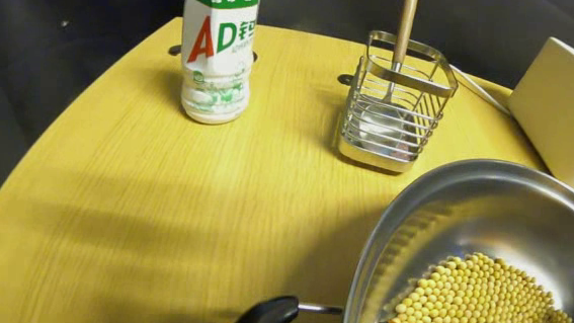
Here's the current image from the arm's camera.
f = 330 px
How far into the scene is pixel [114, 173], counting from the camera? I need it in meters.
About 0.221 m
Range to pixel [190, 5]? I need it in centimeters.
About 20.7 cm
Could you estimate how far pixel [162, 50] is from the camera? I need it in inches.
About 15.1 in
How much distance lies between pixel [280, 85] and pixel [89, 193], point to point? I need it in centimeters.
About 24.1 cm
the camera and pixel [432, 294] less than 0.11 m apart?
No
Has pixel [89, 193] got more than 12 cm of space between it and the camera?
Yes
